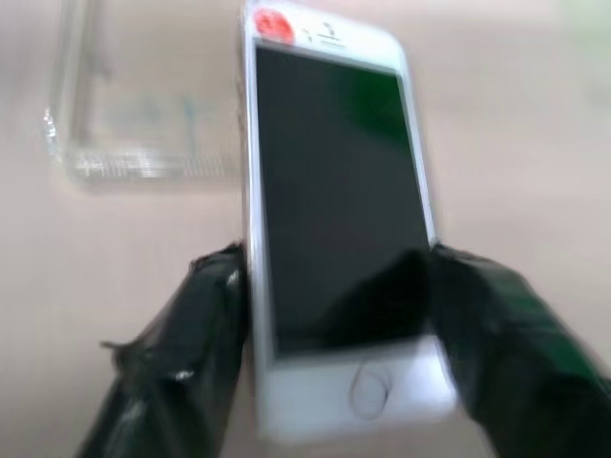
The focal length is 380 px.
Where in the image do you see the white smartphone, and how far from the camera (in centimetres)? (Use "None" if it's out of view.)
(333, 210), 9.7 centimetres
